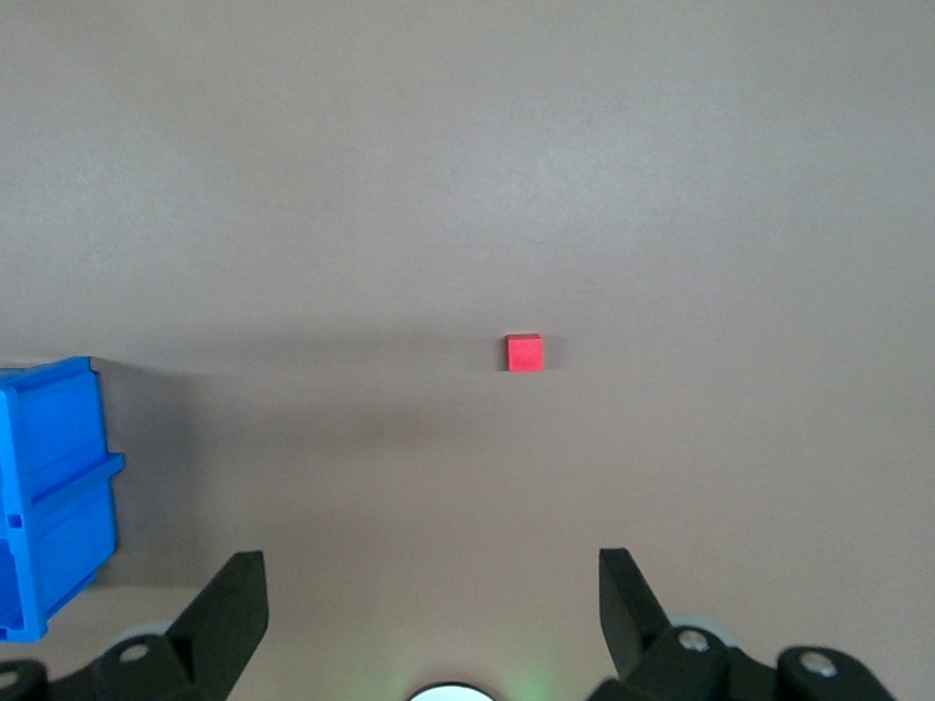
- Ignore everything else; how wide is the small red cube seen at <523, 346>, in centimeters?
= 3.8
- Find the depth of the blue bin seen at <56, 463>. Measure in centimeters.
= 56.4
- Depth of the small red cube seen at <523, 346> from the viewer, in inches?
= 23.3
